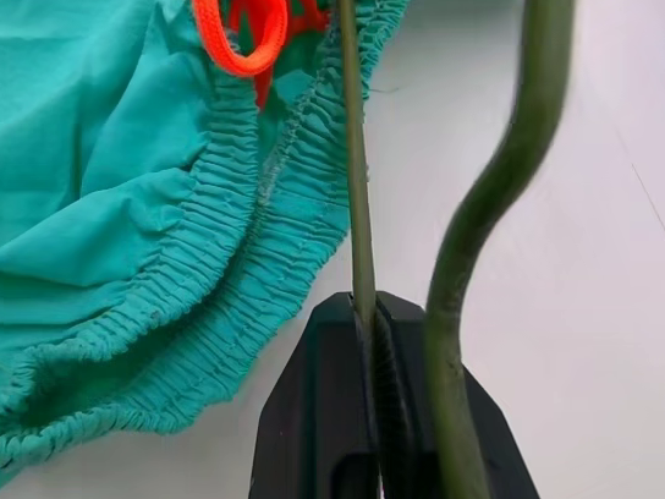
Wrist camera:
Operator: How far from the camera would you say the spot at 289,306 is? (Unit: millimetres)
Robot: Estimated at 114 mm.
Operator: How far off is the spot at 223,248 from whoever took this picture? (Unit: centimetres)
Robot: It's 10.6 cm away.
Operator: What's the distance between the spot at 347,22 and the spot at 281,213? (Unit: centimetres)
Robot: Looks like 4.3 cm.
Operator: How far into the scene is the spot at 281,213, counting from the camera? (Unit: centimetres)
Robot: I'd say 11.3 cm.
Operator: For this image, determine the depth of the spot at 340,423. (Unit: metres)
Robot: 0.061 m from the camera.
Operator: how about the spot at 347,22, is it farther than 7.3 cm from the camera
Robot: Yes
